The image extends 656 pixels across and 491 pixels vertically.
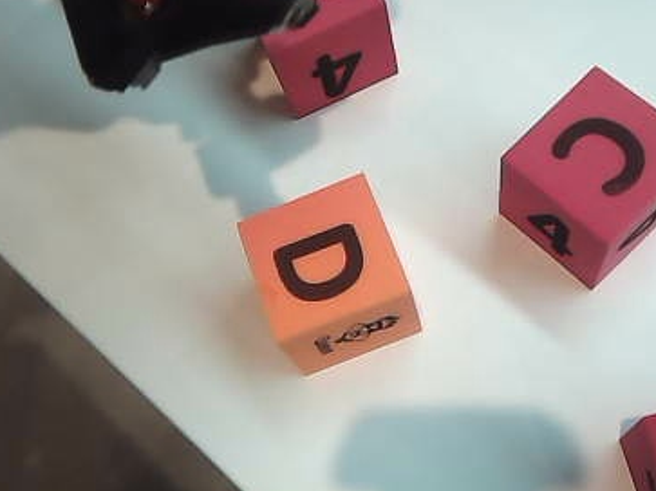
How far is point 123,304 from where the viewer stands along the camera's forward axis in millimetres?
356

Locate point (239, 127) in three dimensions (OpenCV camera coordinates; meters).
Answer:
(-0.040, -0.054, 0.378)

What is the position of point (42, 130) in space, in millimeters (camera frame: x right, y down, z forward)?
(-134, -54, 396)

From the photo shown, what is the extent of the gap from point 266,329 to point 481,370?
0.294 ft

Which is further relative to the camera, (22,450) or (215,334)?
(22,450)

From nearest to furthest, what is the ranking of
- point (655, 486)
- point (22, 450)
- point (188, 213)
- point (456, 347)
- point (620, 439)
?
point (655, 486) < point (620, 439) < point (456, 347) < point (188, 213) < point (22, 450)

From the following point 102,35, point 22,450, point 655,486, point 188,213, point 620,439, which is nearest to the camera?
point 102,35

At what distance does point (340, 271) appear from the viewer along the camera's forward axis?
0.29 meters

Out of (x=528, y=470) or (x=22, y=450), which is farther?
(x=22, y=450)

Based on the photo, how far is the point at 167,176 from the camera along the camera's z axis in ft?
1.23

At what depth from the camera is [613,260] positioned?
306 mm

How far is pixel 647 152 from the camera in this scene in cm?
28.5

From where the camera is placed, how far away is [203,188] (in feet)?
1.21

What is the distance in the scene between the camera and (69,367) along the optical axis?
3.921 feet

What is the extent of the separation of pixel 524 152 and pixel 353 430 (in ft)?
0.41

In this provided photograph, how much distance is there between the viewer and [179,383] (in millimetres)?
338

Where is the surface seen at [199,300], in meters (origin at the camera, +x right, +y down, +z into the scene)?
(-0.054, 0.023, 0.350)

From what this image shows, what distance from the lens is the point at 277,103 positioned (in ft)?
1.25

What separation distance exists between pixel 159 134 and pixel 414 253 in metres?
0.13

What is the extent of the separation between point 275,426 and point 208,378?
0.04m

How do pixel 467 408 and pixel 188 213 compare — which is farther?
pixel 188 213

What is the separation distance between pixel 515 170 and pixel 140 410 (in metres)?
0.95

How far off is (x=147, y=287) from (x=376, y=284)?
0.389ft
